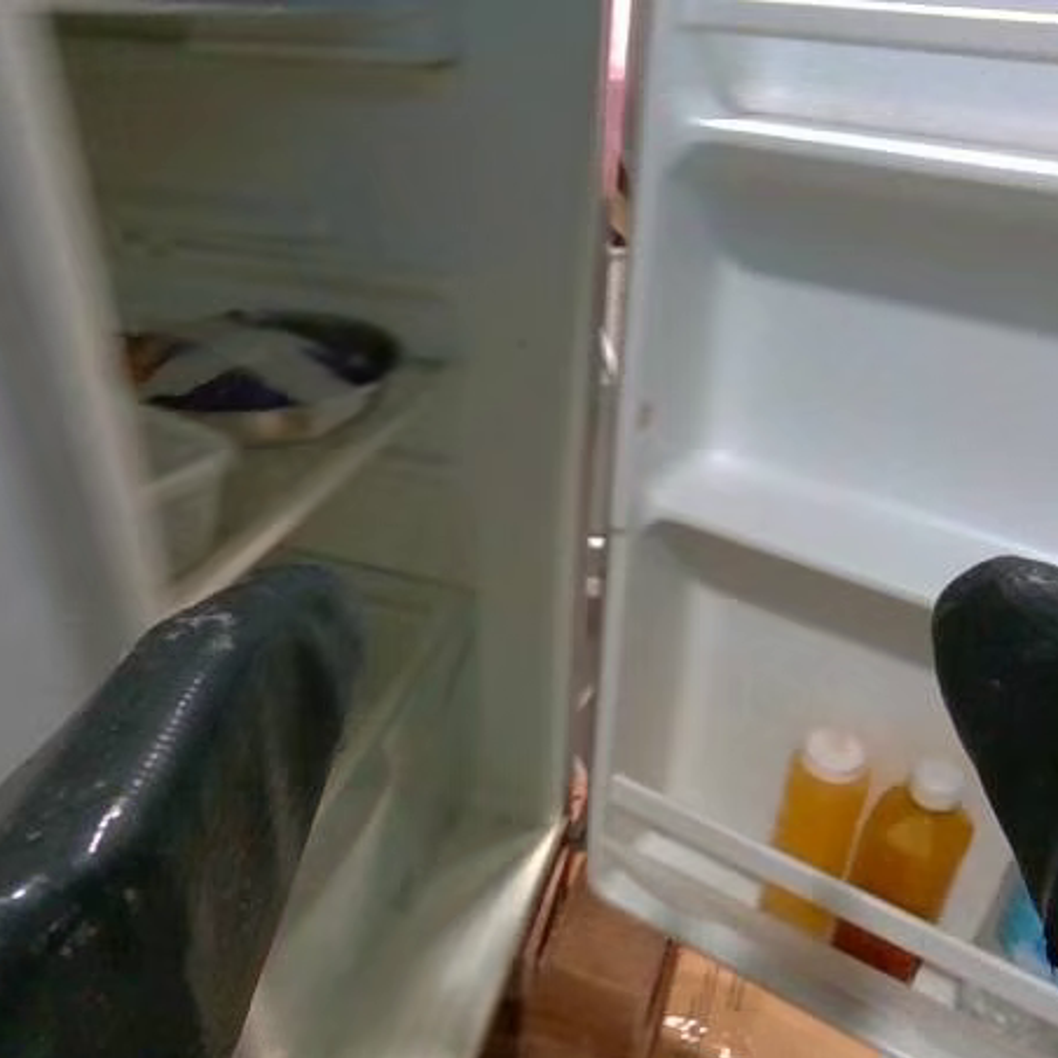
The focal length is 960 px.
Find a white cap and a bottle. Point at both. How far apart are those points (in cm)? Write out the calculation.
White cap: at (834, 759), depth ≈ 58.1 cm
Bottle: at (918, 832), depth ≈ 54.8 cm
Offset across the image ≈ 5.4 cm
Depth offset = 58.1 - 54.8 = 3.3 cm
Straight-line distance = √(offset across the image² + depth offset²) = √(5.4² + 3.3²) = 6.3 cm
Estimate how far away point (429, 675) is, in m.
0.72
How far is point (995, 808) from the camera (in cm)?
9.1
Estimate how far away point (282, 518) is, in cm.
48.8
